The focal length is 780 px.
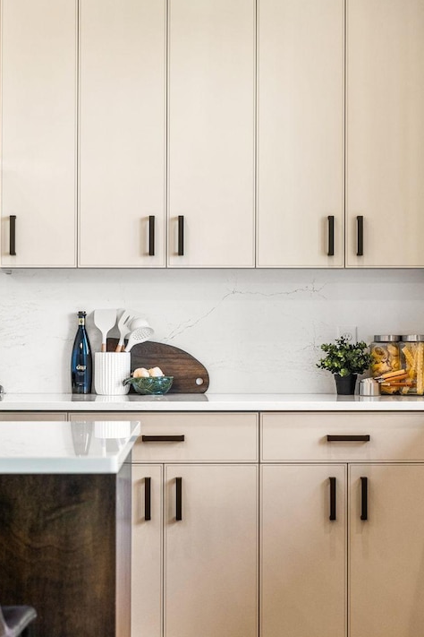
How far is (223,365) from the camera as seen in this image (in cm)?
341

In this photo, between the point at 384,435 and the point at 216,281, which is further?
the point at 216,281

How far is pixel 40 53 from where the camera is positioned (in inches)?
122

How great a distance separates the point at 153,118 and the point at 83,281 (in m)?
0.78

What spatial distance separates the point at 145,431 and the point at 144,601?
2.02 feet

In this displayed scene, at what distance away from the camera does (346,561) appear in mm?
2868

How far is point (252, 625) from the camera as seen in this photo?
9.35 ft

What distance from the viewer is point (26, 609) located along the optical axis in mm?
1454

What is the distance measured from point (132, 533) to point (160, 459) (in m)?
0.29

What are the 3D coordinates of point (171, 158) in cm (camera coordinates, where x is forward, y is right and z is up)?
(309, -16, 63)

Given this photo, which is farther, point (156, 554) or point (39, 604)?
point (156, 554)

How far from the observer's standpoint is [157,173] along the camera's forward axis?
3096 millimetres

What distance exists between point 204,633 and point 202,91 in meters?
2.05

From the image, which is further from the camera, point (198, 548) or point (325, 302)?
point (325, 302)

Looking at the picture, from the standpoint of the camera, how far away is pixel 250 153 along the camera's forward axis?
310 centimetres

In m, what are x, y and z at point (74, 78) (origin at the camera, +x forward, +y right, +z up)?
(3.09, -0.54, 0.95)

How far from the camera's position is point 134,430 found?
1879 millimetres

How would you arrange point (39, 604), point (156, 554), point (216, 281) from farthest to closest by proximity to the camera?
point (216, 281) → point (156, 554) → point (39, 604)

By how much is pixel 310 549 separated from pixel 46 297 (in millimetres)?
1537

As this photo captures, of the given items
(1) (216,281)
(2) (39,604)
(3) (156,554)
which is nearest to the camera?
(2) (39,604)

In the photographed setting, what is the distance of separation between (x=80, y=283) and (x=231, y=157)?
875 mm

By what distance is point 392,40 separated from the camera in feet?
10.2

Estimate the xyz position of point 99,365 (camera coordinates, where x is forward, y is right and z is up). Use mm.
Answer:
(3205, -460, -190)
